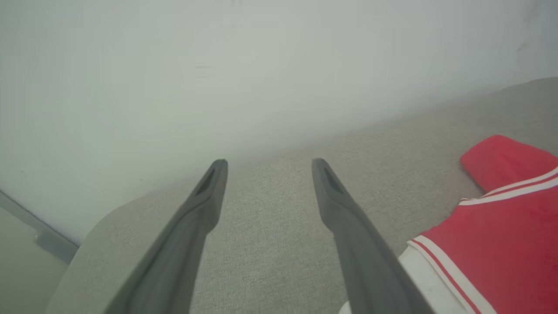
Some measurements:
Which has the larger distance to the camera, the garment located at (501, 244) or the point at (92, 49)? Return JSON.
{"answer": "point at (92, 49)"}
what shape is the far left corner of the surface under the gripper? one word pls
rounded
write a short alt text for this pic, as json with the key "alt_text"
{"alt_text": "two dark gripper fingers above a speckled grey surface, with a red and white striped garment on the right and a pale wall behind"}
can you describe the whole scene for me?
two dark gripper fingers point over a mostly empty, speckled grey surface. a red garment with white parts and stripes lies at the right edge, partly out of view. there's a plain pale wall behind it all.
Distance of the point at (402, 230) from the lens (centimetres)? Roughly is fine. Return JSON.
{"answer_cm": 24}
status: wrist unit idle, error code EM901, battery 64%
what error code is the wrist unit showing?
it's showing EM901
